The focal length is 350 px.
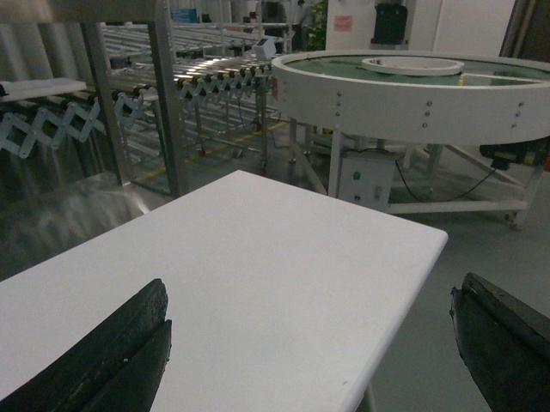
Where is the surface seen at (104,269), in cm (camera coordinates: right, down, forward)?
(-27.3, 8.3, 53.8)

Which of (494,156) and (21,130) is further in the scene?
(494,156)

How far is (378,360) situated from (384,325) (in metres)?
0.048

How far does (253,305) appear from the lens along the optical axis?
0.460 metres

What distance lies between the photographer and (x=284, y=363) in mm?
379

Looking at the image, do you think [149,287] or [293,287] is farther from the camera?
[293,287]

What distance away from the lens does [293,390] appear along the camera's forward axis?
352mm

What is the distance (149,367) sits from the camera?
0.089 m

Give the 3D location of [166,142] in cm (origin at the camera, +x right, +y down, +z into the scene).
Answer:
(-34.7, -22.4, 105.1)

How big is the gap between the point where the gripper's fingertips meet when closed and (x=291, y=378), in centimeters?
30.3

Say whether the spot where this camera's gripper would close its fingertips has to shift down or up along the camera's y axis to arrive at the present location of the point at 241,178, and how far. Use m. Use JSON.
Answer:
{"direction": "up", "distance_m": 0.110}

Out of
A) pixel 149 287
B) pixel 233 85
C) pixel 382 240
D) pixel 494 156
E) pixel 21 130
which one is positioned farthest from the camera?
pixel 233 85

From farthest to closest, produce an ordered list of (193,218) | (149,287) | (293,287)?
(193,218) > (293,287) > (149,287)

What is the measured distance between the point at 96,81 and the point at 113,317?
1.385 metres

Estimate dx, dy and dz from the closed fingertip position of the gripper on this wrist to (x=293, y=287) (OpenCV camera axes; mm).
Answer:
(9, 79, 391)

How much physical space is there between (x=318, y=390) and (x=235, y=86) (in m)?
2.161

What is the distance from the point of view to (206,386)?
35.7cm

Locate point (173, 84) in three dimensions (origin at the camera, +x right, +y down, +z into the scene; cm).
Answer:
(-30.4, -37.2, 97.9)

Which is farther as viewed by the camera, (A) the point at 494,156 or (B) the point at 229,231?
(A) the point at 494,156

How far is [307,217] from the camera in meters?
0.662

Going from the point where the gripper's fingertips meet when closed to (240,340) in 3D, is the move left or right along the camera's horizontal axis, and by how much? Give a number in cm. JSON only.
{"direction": "left", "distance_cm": 5.7}

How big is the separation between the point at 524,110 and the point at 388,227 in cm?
127.2

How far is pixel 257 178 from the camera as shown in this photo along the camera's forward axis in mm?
825

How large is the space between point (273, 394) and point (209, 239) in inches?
12.38

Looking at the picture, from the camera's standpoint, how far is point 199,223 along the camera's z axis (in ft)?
2.143

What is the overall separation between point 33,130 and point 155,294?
5.147 feet

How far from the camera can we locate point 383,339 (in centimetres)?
40.8
